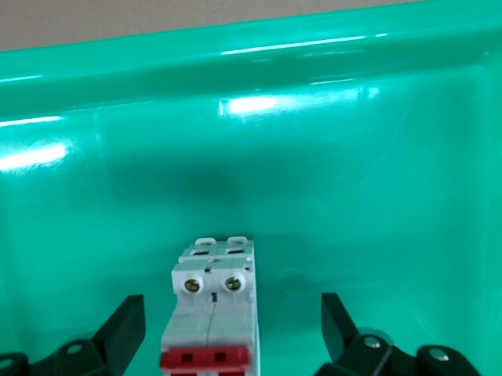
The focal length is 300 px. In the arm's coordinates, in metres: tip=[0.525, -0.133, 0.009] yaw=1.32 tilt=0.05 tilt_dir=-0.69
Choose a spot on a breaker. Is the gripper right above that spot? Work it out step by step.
Breaker: at (209, 337)
Spot straight below the gripper: (234, 287)
Offset right in the picture ~ -0.004 m
Offset up in the picture ~ 0.012 m (as if seen from straight overhead; perspective puts the point's pixel below the landing spot)
Picture right, in the arm's axes = (cos(yaw), sin(yaw)) = (cos(1.32), sin(1.32)) = (0.248, 0.969)
Picture up, in the arm's axes = (-sin(yaw), cos(yaw)) = (-0.969, 0.248)
Move = offset right * picture right + offset up * picture up = -0.004 * (0.248, 0.969) + 0.012 * (-0.969, 0.248) = (-0.013, -0.001) m
Goal = tip + move = (0.525, -0.133) + (-0.013, -0.001) = (0.512, -0.134) m
Distance to move = sqrt((-0.013)**2 + (-0.001)**2) = 0.013 m
Lined up (within 0.02 m)? 0.013 < 0.02, so yes
